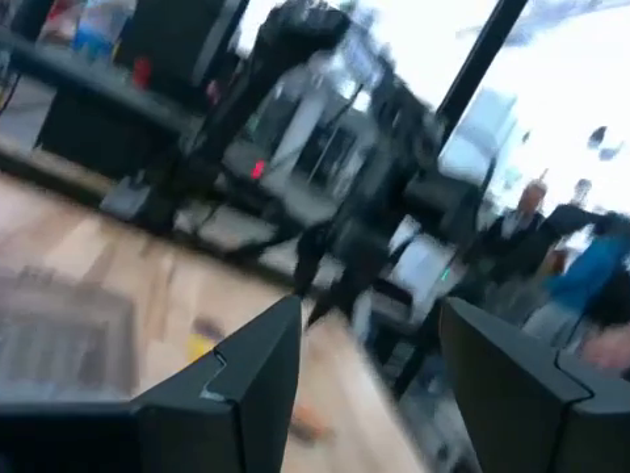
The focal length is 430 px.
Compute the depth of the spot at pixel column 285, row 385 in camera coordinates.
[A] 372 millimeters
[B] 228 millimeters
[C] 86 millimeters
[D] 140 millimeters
[C] 86 millimeters
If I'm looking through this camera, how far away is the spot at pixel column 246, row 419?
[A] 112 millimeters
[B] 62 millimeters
[B] 62 millimeters
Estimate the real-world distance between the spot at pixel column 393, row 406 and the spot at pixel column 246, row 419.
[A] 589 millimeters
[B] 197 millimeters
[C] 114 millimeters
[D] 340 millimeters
[A] 589 millimeters
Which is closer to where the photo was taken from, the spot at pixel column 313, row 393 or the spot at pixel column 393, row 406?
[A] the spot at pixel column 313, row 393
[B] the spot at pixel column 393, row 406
[A] the spot at pixel column 313, row 393
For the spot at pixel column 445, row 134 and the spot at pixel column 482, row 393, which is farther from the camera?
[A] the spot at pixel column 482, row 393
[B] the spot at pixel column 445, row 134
[B] the spot at pixel column 445, row 134
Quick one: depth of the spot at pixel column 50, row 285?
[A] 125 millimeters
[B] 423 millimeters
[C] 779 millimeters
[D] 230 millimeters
[B] 423 millimeters
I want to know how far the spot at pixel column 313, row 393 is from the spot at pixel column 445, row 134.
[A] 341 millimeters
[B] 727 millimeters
[A] 341 millimeters
